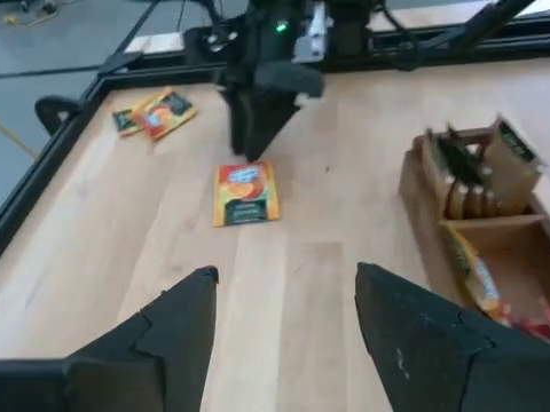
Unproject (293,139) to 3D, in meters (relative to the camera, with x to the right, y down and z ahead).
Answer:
(0.021, -0.077, 0.434)

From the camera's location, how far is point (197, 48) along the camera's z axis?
336 mm

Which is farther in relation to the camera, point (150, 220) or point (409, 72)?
point (409, 72)

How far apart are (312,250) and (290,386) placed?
11.6cm

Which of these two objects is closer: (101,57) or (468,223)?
(468,223)

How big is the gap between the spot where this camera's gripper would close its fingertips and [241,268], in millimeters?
221

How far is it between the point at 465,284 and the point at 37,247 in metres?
0.390

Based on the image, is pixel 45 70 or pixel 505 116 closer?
pixel 505 116

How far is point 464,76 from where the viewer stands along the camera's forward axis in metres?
0.474

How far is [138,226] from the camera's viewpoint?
1.217 feet

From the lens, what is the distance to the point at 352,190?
372 millimetres

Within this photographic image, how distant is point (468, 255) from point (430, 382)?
8.32 inches

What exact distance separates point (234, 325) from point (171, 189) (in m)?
0.178

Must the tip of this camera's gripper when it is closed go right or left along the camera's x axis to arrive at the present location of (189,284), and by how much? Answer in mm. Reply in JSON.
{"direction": "left", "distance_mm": 23}

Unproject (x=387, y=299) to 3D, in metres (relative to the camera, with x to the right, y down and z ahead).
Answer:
(0.025, 0.021, 0.085)

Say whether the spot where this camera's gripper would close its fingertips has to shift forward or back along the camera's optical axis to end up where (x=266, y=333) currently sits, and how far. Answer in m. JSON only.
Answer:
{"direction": "forward", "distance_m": 0.174}

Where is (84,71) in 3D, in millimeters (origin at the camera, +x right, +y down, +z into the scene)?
(-1316, -928, 2462)

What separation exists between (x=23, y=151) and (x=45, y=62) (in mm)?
1091

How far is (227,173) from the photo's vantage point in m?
0.400

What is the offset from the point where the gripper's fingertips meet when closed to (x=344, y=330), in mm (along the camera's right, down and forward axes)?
(49, 73, 171)

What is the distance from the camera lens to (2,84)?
2.511 m

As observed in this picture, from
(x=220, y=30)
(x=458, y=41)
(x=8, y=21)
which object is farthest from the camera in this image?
(x=8, y=21)

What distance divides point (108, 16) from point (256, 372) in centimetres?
357.7

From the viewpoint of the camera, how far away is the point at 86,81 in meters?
2.363

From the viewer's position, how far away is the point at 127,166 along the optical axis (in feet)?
1.428

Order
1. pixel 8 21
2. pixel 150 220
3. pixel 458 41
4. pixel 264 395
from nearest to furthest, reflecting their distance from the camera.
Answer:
1. pixel 264 395
2. pixel 150 220
3. pixel 458 41
4. pixel 8 21

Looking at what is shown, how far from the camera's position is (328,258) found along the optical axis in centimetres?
32.3
